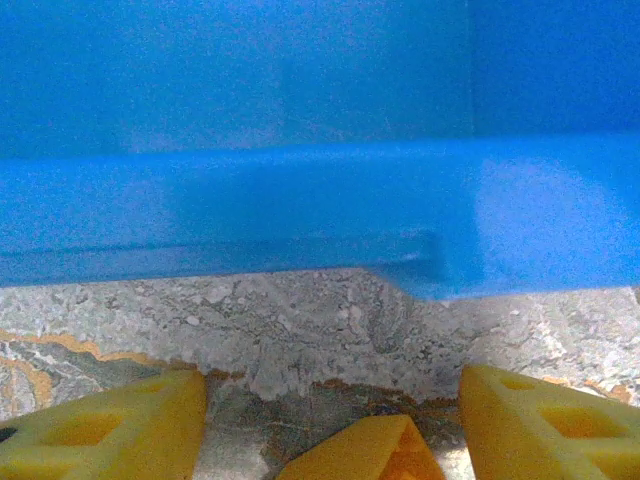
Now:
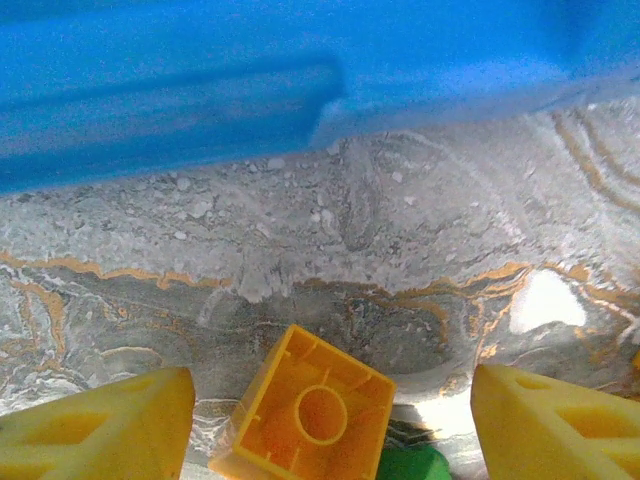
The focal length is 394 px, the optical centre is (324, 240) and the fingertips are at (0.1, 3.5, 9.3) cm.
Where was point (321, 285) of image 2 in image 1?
[342, 387]
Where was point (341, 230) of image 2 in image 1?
[370, 329]
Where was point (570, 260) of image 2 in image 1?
[612, 380]
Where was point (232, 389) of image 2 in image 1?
out of view
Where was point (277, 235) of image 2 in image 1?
[300, 329]
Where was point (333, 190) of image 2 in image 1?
[365, 286]
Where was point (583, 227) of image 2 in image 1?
[628, 346]
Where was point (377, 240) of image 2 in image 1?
[407, 343]
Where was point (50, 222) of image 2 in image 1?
[49, 294]
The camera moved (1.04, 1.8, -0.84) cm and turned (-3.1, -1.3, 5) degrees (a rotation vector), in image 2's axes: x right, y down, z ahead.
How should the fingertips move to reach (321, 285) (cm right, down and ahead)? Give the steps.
In image 1: (342, 387)
Lens distortion: small
Without the rotation = (342, 387) rotated by (3.1, 1.3, -5) degrees = (362, 361)
Shift in y = 361 - 285 = 76 px
Pixels from centre = 361 - 240 = 121 px
Depth = (focal length * move down - pixels from centre * move ahead) / shift = (394 * 1.8 - 121 * (-0.84)) / 76 = (709.2 - (-101.64)) / 76 = 810.84 / 76 = 10.7 cm
Right of the camera = (x - centre x) * depth / focal length = (321 - 324) * 10.7 / 394 = -0.1 cm
Down from the camera = (y - centre y) * depth / focal length = (285 - 240) * 10.7 / 394 = 1.2 cm
Offset = (right, down, depth) - fingertips = (-0.1, 1.2, 10.7) - (0.1, 3.5, 9.3) = (-0.2, -2.3, 1.4) cm
Would the fingertips close on that exact spot? no
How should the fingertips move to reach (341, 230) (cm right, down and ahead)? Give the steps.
In image 1: (370, 329)
Lens distortion: small
Without the rotation = (370, 329) rotated by (3.1, 1.3, -5) degrees = (385, 302)
Shift in y = 302 - 230 = 72 px
Pixels from centre = 302 - 240 = 62 px
Depth = (focal length * move down - pixels from centre * move ahead) / shift = (394 * 1.8 - 62 * (-0.84)) / 72 = (709.2 - (-52.08)) / 72 = 761.28 / 72 = 10.6 cm
Right of the camera = (x - centre x) * depth / focal length = (341 - 324) * 10.6 / 394 = 0.5 cm
Down from the camera = (y - centre y) * depth / focal length = (230 - 240) * 10.6 / 394 = -0.3 cm
Offset = (right, down, depth) - fingertips = (0.5, -0.3, 10.6) - (0.1, 3.5, 9.3) = (0.4, -3.8, 1.3) cm
Would the fingertips close on that exact spot? no
